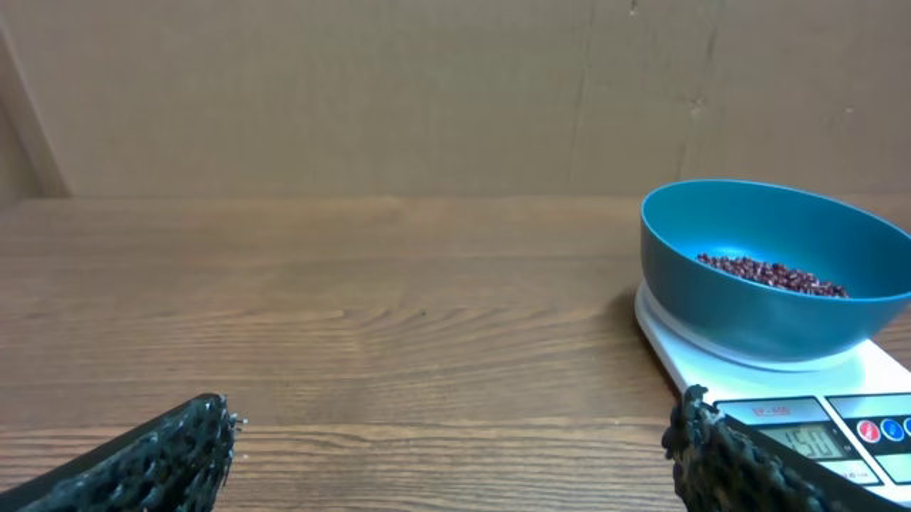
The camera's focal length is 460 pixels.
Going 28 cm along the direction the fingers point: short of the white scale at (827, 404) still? no
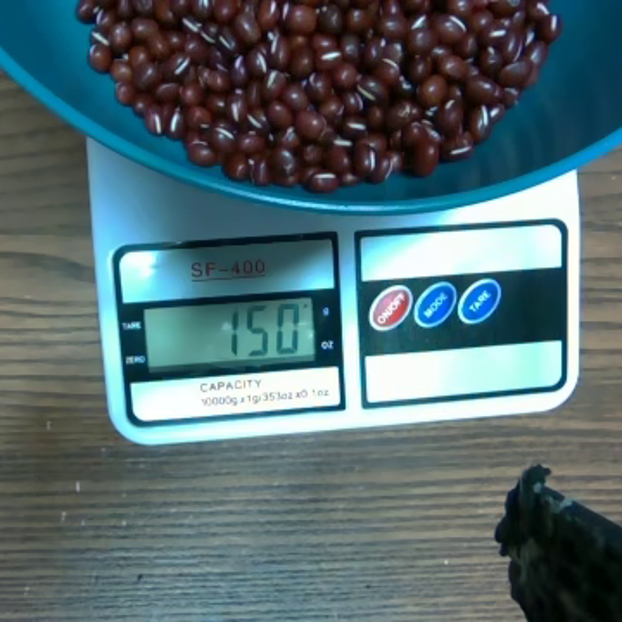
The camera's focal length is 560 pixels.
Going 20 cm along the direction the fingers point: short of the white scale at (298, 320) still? no
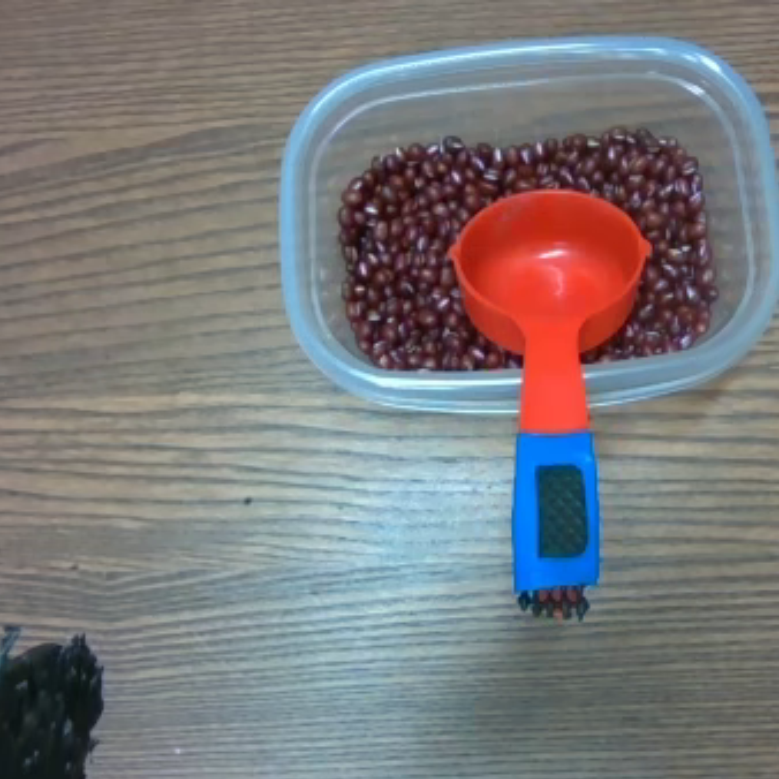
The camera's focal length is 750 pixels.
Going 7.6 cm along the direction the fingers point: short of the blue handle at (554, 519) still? yes
